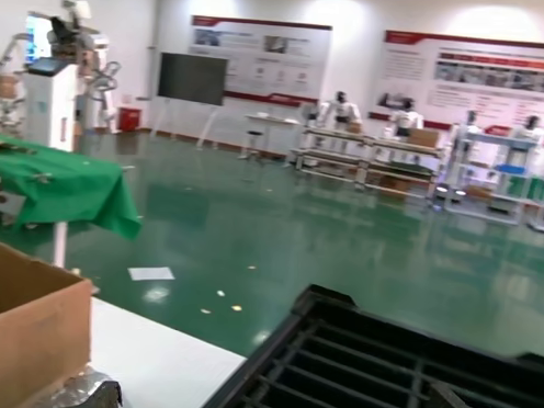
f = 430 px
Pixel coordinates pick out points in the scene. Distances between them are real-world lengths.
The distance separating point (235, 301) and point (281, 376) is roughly 81.5 in.
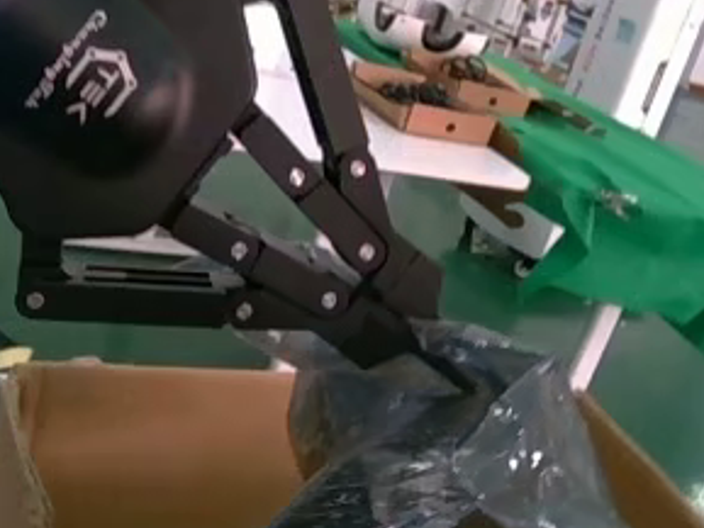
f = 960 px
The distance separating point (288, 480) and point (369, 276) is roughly 10.7 in.
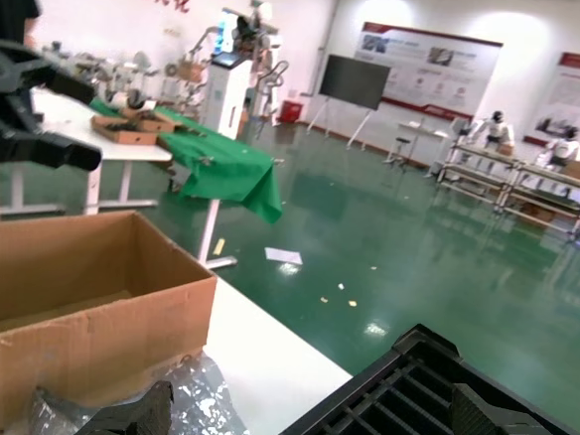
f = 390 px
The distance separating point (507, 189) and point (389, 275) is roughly 148.5 in.
